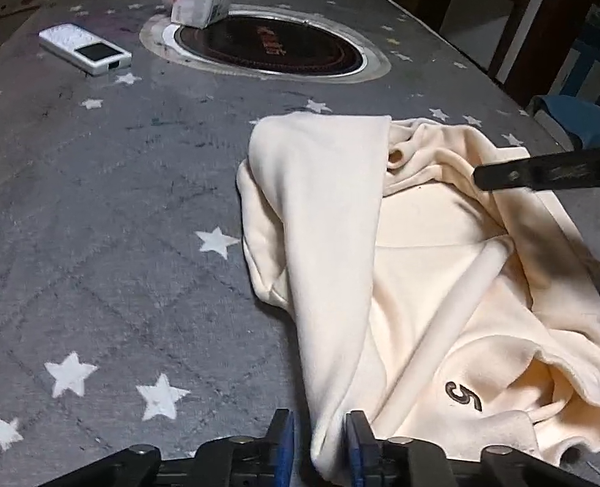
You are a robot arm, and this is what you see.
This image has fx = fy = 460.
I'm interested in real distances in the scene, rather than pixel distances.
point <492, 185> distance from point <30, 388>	27.1 centimeters.
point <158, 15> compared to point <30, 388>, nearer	Point <30, 388>.
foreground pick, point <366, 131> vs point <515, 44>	Point <366, 131>.
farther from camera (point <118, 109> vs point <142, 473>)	Point <118, 109>.
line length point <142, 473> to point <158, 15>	63.2 centimeters.
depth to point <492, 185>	25.7 centimeters.
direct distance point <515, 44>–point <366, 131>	259.6 centimeters.
